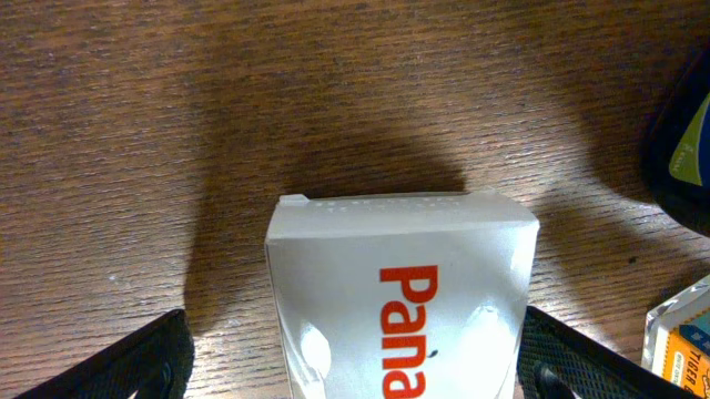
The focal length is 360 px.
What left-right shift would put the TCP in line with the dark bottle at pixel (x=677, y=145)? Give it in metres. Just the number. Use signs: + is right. 0.072
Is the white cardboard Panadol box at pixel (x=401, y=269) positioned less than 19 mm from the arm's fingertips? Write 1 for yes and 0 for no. 0
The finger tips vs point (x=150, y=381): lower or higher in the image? higher
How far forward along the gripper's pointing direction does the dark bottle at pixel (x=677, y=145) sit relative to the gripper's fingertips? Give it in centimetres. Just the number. 0.5
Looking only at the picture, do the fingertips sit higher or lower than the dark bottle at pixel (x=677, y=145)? lower
